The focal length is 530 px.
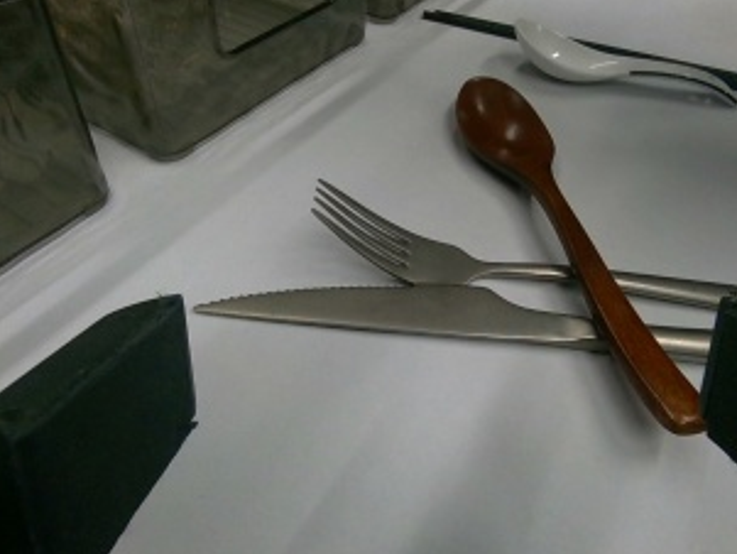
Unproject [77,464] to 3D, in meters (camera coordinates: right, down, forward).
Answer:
(-0.034, 0.022, 0.064)

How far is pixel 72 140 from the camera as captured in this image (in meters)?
0.18

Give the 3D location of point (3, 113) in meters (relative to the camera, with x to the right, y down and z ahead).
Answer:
(-0.104, -0.047, 0.157)

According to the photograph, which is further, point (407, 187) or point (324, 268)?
point (407, 187)

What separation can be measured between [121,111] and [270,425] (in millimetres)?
140

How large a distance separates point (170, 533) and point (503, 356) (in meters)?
0.11

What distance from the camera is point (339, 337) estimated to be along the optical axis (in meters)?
0.17

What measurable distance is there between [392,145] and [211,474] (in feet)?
0.51

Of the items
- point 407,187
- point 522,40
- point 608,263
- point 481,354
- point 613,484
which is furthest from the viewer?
point 522,40

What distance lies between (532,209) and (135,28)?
0.16 meters

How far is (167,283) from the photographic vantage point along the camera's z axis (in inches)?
7.12

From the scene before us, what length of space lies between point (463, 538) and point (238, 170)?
15.9 cm

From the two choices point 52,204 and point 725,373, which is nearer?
point 725,373

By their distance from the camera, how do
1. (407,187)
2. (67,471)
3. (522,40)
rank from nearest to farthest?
(67,471) → (407,187) → (522,40)

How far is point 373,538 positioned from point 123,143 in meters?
0.18

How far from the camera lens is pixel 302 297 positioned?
177 millimetres

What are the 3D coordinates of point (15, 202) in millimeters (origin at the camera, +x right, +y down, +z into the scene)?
(-110, -23, 172)

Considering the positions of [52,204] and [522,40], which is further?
[522,40]

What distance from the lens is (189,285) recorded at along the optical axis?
0.18 meters

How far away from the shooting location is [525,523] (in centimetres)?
13.6

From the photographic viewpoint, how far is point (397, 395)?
15.9 centimetres

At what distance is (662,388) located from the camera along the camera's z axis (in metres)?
0.14

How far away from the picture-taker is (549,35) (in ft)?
0.94
